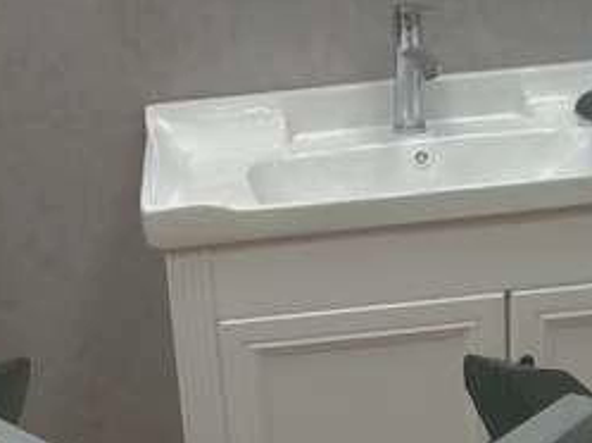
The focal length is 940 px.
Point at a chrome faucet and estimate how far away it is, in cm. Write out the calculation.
Pixel: (417, 65)
Edge pixels: (414, 132), (418, 6)
Span in the image = √((418 − 414)² + (132 − 6)²) = 126 px
Physical span ≈ 18.1 cm
Depth = focal length × physical span ÷ span in the image = 940 × 18.1 ÷ 126 = 135.0 cm
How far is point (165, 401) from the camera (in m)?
1.51
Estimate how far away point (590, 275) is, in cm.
101.3
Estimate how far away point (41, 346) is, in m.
1.48
